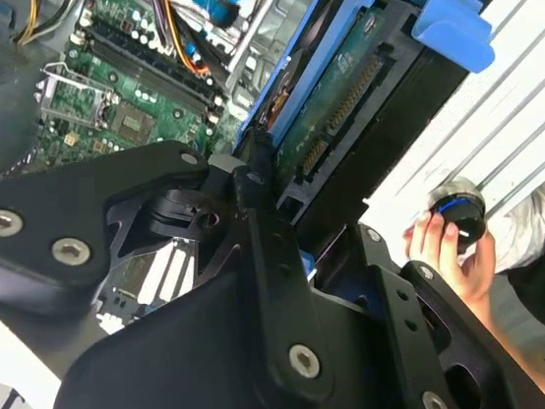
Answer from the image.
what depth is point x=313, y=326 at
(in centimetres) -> 7.1 cm
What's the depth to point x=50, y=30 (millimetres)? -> 368 mm
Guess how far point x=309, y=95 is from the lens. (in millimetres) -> 135 mm
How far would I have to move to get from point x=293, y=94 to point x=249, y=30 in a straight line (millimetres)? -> 184 mm
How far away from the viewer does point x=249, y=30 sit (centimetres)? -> 30.2 cm
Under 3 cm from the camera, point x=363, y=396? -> no
